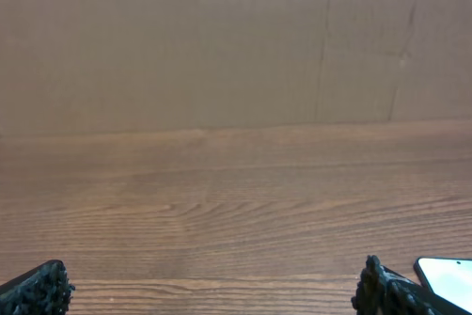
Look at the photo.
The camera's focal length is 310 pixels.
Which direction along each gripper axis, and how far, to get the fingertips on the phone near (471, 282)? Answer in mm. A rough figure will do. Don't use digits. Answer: right two hundred twenty-four millimetres, down one hundred thirty-five millimetres, forward one hundred twenty-six millimetres
